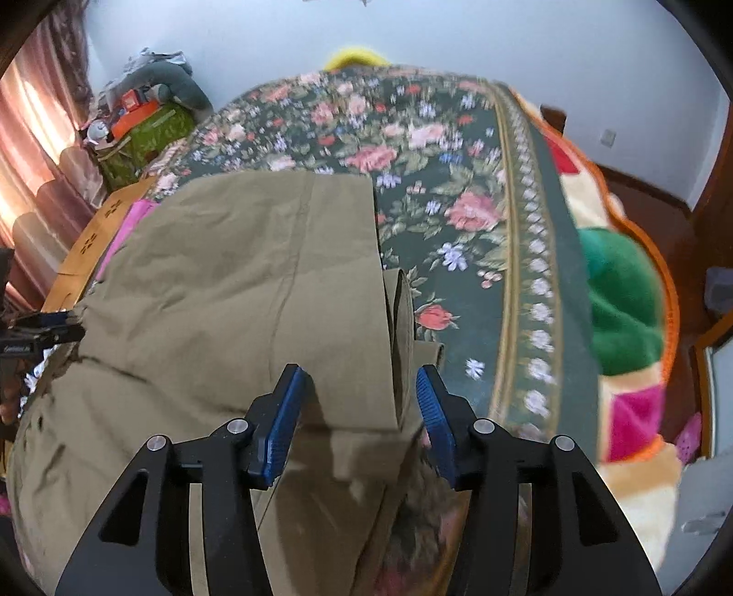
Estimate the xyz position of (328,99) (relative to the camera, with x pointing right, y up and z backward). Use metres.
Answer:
(-0.055, 0.381, -0.427)

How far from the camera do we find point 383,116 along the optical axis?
0.356m

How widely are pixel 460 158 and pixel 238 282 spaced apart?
0.250m

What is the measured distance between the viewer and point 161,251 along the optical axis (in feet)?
0.647

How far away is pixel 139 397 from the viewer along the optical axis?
14.7cm

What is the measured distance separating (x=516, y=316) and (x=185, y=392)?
20.1 cm

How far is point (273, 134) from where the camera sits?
1.445 feet

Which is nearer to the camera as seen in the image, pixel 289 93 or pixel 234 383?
pixel 234 383

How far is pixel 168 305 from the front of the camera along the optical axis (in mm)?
176

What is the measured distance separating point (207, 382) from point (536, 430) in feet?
0.566

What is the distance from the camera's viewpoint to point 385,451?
11.3 centimetres

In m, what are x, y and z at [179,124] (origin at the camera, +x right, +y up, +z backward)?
(-1.009, 1.012, -1.117)

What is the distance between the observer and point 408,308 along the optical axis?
15.4cm

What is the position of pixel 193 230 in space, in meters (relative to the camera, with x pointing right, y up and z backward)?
(-0.141, 0.062, -0.207)

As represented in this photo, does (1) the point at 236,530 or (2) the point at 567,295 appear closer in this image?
(1) the point at 236,530

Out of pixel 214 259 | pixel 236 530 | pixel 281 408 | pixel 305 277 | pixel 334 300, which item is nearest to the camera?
pixel 236 530

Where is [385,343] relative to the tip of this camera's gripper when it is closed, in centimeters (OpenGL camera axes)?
(1.2, 1.8, -0.2)

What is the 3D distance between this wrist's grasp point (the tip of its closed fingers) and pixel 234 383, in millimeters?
65

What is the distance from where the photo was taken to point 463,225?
0.210 meters

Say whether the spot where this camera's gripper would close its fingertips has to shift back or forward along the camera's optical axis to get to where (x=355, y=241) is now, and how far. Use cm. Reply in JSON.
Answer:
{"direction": "forward", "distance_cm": 7.7}

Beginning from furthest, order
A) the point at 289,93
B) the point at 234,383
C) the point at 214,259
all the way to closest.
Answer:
the point at 289,93 > the point at 214,259 > the point at 234,383

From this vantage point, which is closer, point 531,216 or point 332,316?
point 332,316

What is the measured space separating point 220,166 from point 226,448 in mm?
547

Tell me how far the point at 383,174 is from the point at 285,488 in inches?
11.61

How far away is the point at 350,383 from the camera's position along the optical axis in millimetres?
125

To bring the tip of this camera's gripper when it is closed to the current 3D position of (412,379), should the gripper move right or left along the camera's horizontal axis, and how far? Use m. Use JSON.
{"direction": "right", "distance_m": 0.025}
